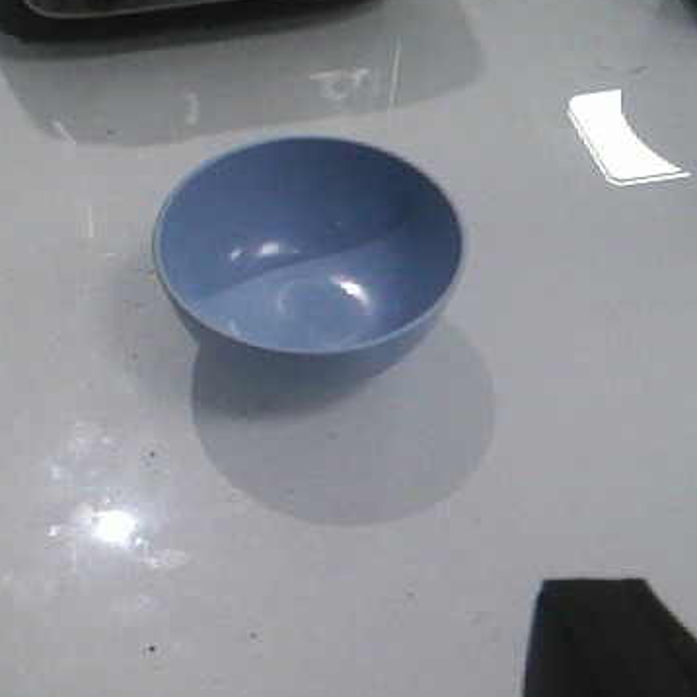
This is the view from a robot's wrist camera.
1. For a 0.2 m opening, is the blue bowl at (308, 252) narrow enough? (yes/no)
Yes.
